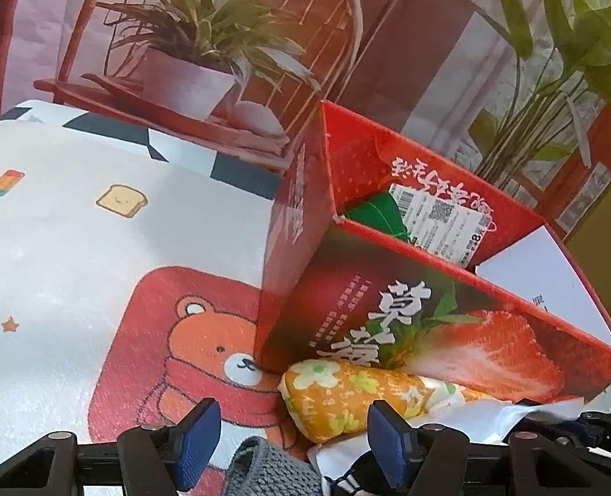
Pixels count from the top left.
Depth-wise, of the orange floral cloth roll at column 346, row 395 and the spot at pixel column 523, row 463, the nearer is the spot at pixel column 523, row 463.
Between the red strawberry-print box at column 414, row 321 and the green tasselled plush at column 378, row 213, the one closer to the camera is the red strawberry-print box.
The red strawberry-print box at column 414, row 321 lies at a distance from the green tasselled plush at column 378, row 213 of about 17.4 cm.
The depth of the spot at pixel column 61, row 322 is 22.8 cm.
The image puts the spot at pixel column 576, row 248 at a depth of 67.2 cm.
